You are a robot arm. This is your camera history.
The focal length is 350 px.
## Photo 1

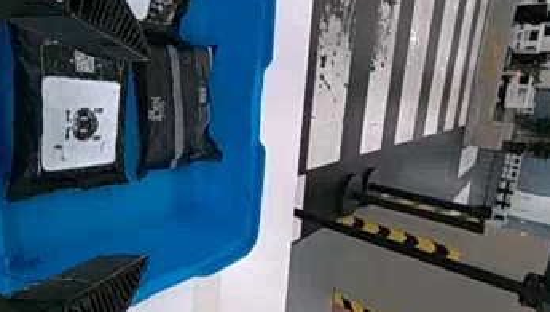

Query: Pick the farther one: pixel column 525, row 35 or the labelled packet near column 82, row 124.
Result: pixel column 525, row 35
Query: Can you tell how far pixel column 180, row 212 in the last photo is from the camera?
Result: 38.4 cm
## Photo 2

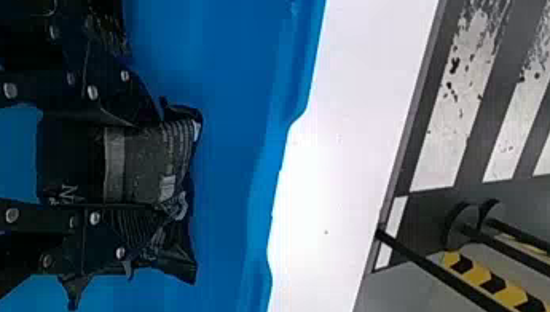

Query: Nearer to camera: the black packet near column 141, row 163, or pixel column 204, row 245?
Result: the black packet near column 141, row 163
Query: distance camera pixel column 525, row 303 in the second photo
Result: 181.9 cm
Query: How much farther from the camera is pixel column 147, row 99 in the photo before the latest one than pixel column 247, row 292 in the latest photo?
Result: 11.7 cm
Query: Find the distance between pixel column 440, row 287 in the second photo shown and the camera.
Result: 220.6 cm
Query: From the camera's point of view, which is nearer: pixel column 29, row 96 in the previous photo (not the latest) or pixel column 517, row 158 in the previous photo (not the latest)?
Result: pixel column 29, row 96 in the previous photo (not the latest)
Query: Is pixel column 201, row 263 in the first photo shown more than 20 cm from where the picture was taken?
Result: yes
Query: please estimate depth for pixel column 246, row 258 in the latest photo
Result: 17.1 cm
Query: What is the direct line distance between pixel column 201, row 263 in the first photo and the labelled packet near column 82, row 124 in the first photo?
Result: 16.3 cm
